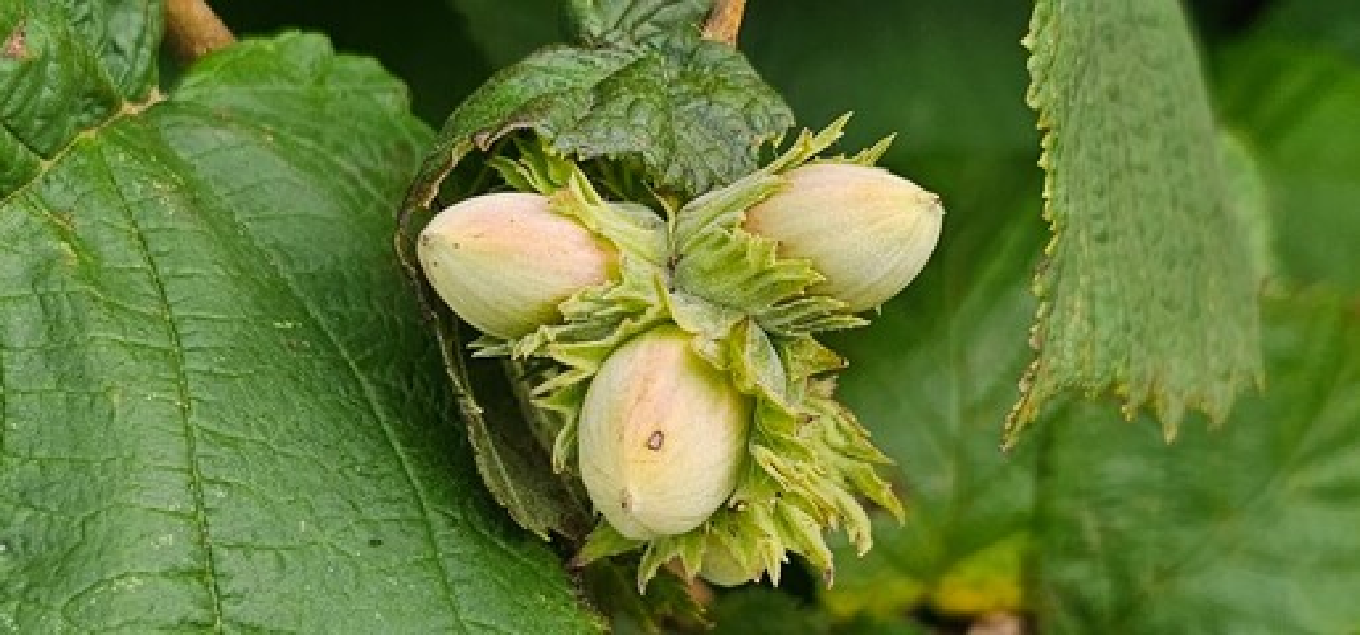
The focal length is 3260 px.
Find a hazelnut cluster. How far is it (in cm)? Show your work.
Position in the image: (694, 342)
Edges: (456, 205), (900, 511)
Apparent span = √((900 - 456)² + (511 - 205)²) = 539 px
True span ≈ 4.7 cm
Depth = focal length × true span / apparent span = 3260 × 4.7 / 539 = 28.4 cm
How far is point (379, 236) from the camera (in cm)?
32.0
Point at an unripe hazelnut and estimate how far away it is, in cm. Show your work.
Position in the image: (660, 437)
Edges: (654, 535), (668, 326)
Apparent span = √((668 - 654)² + (535 - 326)²) = 209 px
True span ≈ 1.8 cm
Depth = focal length × true span / apparent span = 3260 × 1.8 / 209 = 28.1 cm
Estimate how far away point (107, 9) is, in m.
0.318
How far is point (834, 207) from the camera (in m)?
0.285
